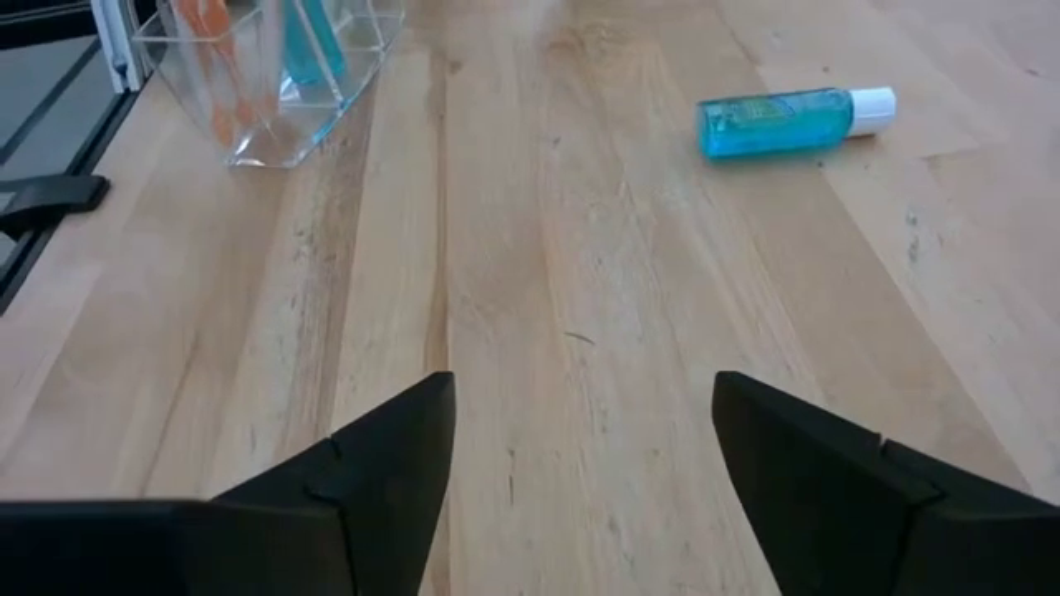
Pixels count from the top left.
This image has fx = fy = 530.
How far does the teal bottle at (759, 124) extend at its longest, in cm?
9.5 centimetres
What's the camera's distance to the white cap, in cm?
25.9 centimetres
Edge to edge, how wide is the teal bottle at (759, 124), in cm?
2.8 centimetres
Hey, how wide's the white cap, in cm?
2.1 centimetres
Q: distance between the white cap at (873, 100) and the teal bottle at (759, 124), in cm?
5.7 centimetres
